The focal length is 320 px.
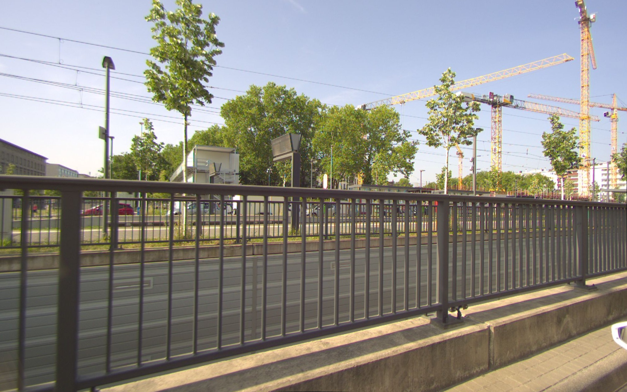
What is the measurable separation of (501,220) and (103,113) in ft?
30.3

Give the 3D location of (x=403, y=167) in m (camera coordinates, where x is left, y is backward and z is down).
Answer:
(-13.57, -49.89, -4.64)

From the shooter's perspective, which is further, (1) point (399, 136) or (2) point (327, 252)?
(1) point (399, 136)

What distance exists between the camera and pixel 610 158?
2412cm

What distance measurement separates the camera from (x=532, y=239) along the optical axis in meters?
3.31

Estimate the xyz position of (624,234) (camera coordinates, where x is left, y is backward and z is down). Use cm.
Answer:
(-451, -469, 51)

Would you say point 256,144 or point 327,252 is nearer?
point 327,252

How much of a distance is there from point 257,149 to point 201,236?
4817 centimetres

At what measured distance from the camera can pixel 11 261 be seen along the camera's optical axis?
546cm

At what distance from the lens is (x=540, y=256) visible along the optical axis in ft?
11.4

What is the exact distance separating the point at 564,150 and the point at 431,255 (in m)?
12.6

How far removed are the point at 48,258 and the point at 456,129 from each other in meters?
12.6

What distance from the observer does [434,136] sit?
44.2ft

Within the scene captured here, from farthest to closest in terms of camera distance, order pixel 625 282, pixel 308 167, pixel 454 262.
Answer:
pixel 308 167, pixel 454 262, pixel 625 282

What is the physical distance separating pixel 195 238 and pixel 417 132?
33.5 feet

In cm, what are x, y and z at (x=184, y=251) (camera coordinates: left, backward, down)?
(283, -693, 110)

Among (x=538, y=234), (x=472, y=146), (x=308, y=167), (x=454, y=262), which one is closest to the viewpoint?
(x=538, y=234)

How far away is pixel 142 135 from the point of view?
21411 mm

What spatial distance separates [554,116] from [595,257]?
1796 centimetres

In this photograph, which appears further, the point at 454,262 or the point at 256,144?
the point at 256,144

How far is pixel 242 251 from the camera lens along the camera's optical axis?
753cm

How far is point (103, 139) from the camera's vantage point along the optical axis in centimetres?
829

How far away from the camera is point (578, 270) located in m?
3.85
